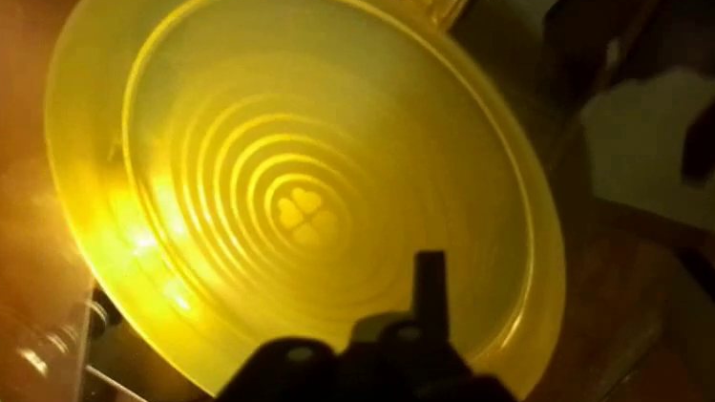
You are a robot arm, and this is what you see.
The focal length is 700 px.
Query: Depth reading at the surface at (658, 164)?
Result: 7.7 inches
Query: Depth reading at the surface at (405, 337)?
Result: 4.8 inches
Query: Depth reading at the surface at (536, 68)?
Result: 7.9 inches
